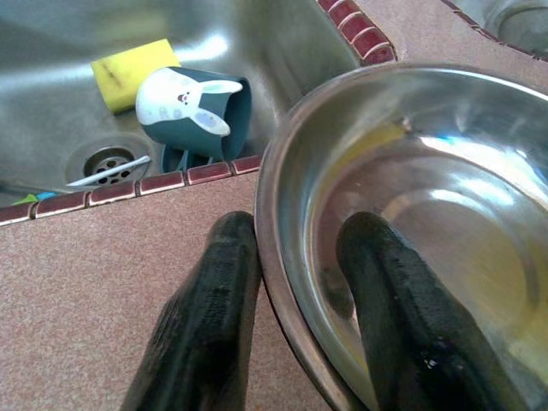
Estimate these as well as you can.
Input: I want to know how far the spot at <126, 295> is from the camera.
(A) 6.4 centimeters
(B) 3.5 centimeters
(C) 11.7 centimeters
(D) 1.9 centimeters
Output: C
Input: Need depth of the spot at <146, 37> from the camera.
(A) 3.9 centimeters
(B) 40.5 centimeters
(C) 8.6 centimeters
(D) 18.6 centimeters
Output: B
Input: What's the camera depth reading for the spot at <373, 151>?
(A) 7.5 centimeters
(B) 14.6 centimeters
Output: B
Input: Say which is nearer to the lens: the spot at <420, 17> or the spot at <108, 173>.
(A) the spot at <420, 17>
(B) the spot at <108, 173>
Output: A
